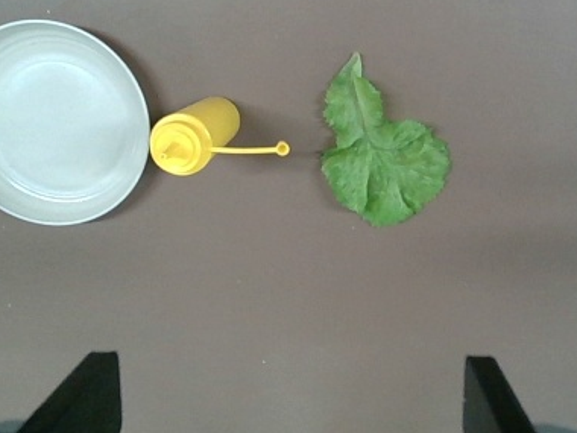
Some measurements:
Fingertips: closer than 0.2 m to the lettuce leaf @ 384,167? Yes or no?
no
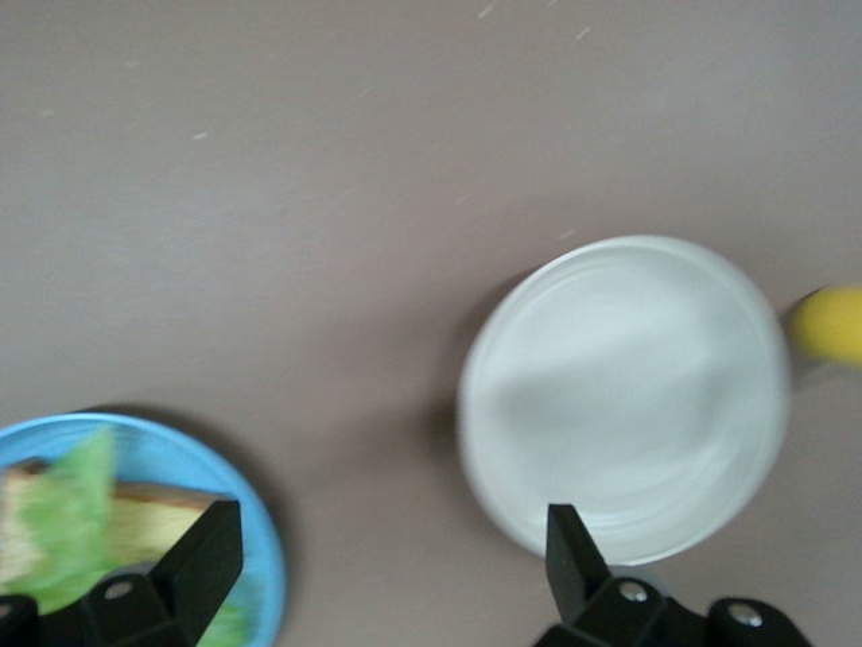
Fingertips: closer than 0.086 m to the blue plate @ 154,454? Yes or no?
no
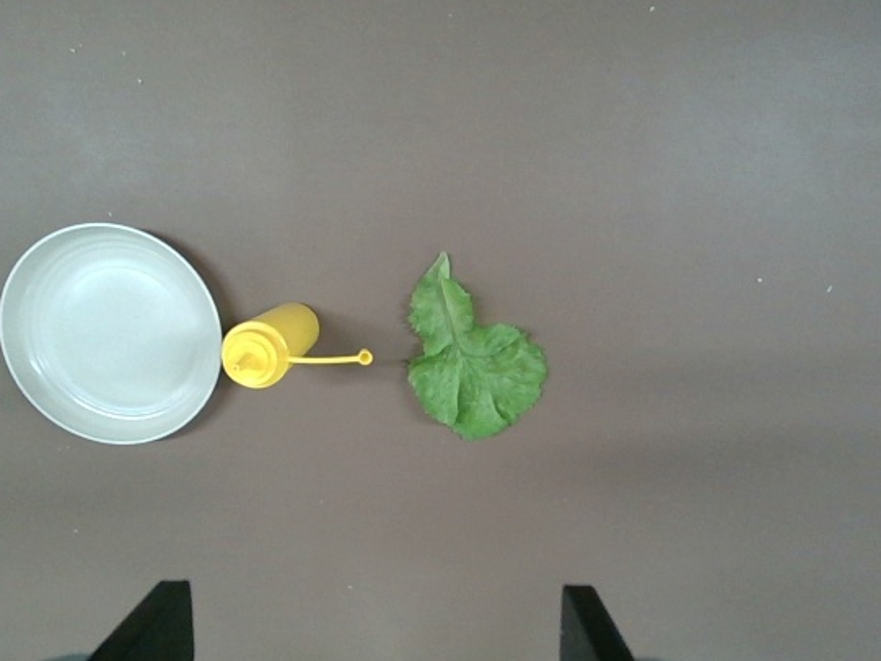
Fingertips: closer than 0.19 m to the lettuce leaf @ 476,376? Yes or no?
no
